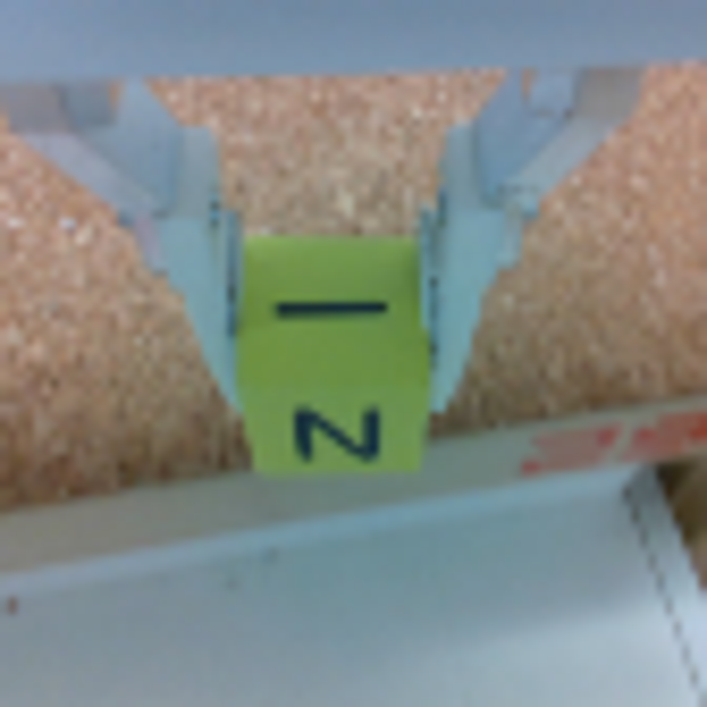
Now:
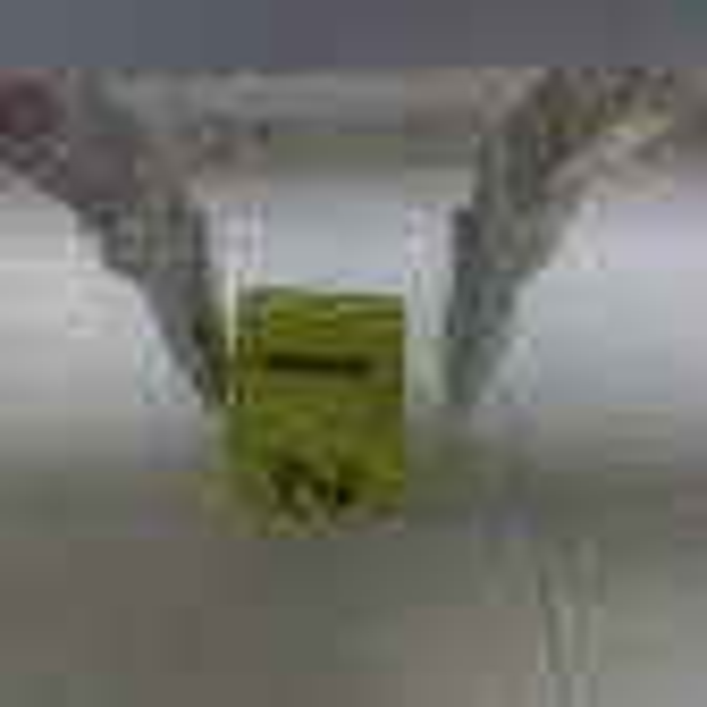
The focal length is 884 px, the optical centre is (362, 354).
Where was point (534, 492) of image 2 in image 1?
out of view
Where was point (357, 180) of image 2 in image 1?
[350, 598]
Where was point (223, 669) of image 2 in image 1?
out of view
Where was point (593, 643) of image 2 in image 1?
out of view
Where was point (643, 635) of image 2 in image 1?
out of view
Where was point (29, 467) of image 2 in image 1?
out of view
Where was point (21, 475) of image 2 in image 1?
out of view
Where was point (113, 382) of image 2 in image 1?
out of view
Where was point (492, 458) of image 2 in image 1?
out of view
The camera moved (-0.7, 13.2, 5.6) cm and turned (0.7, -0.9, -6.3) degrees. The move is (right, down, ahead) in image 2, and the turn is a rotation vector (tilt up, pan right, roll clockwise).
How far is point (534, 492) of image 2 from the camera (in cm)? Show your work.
In image 1: out of view, so can't triangulate
Estimated depth: about 19.5 cm
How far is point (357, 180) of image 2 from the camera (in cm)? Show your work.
In image 1: (350, 598)
Lens distortion: small
Without the rotation = (350, 598) rotated by (-0.7, 0.9, 6.3) degrees = (336, 608)
Disparity in y = 608 - 180 = 428 px
Pixels from centre = 608 - 354 = 254 px
Depth = (focal length * move down - pixels from centre * move ahead) / disparity = (884 * 13.2 - 254 * 5.6) / 428 = (11668.8 - 1422.4) / 428 = 10246.4 / 428 = 23.9 cm
